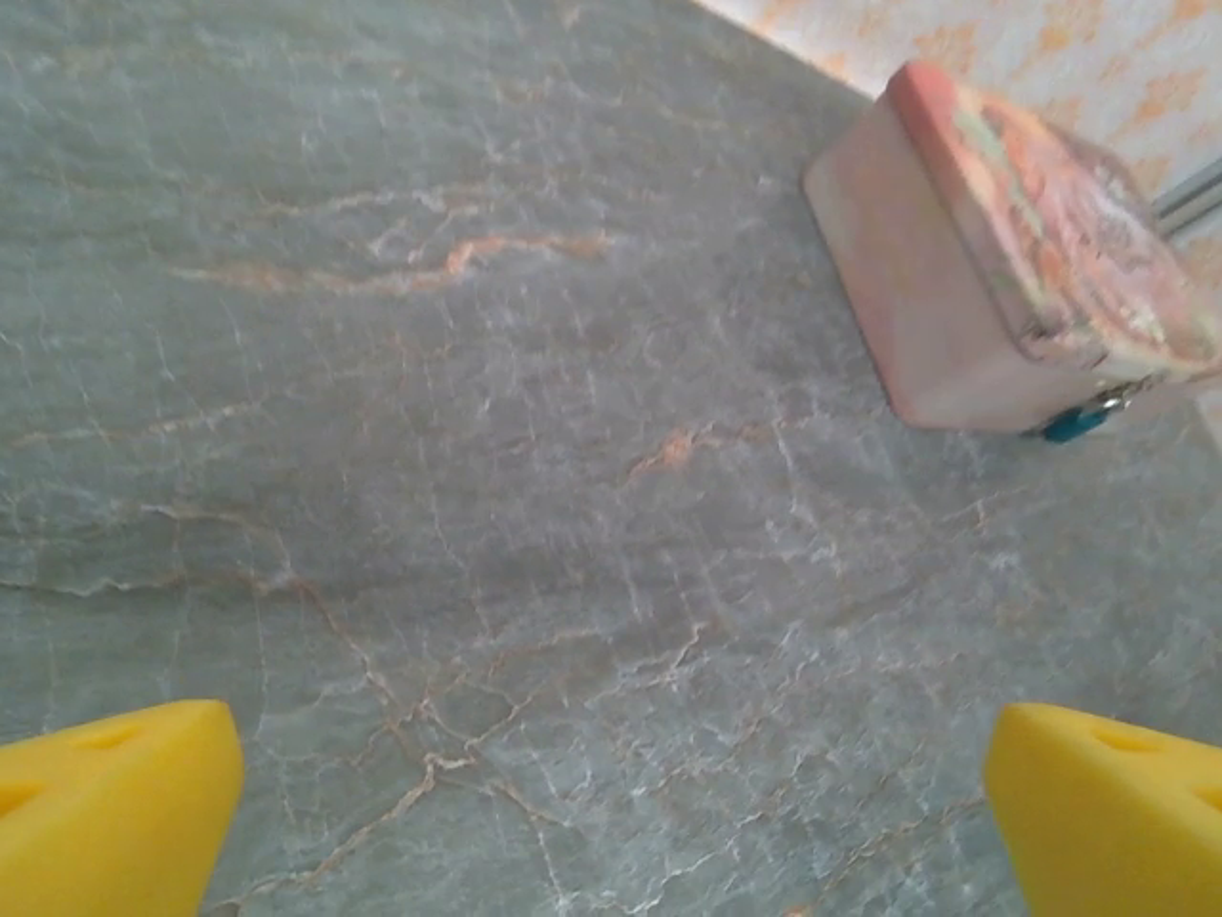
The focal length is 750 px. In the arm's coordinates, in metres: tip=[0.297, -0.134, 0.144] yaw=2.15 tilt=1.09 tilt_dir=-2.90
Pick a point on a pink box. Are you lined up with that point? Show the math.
Pink box: at (1012, 277)
Going straight down, the gripper lands at: (345, 823)
Error right in the image ≈ 0.237 m
Error up in the image ≈ 0.225 m
Image right, in the arm's axes = (cos(yaw), sin(yaw)) = (cos(2.15), sin(2.15)) = (-0.547, 0.837)
Image up, in the arm's axes = (-sin(yaw), cos(yaw)) = (-0.837, -0.547)
Move = error right · image right + error up · image up = 0.237 · (-0.547, 0.837) + 0.225 · (-0.837, -0.547) = (-0.318, 0.075) m
Target = tip + move = (0.297, -0.134) + (-0.318, 0.075) = (-0.021, -0.059) m
Distance to move = √((-0.318)² + 0.075²) = 0.327 m
Lined up (within 0.02 m)? 0.327 ≥ 0.02, so no
